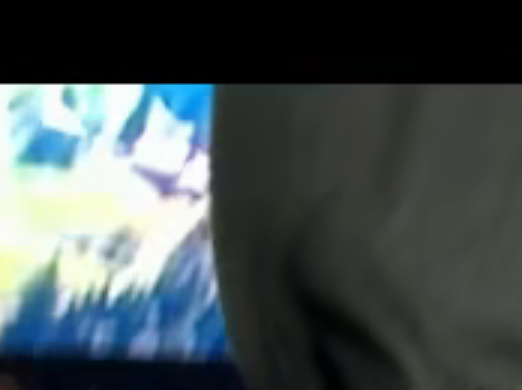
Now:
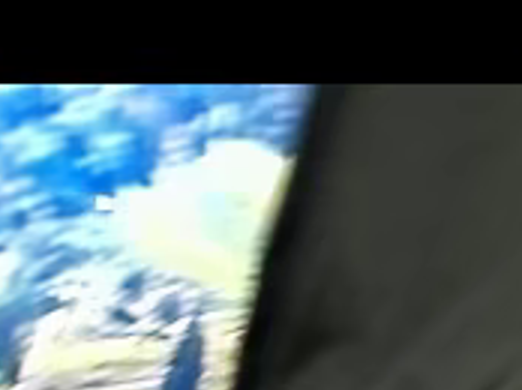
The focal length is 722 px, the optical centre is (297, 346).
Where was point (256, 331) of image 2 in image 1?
moved
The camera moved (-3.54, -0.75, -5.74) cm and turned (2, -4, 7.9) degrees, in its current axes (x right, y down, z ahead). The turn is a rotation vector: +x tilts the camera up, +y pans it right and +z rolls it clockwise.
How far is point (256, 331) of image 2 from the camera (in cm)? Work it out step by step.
Match in image 1: it moved, so can't triangulate
Depth ≈ 22.1 cm
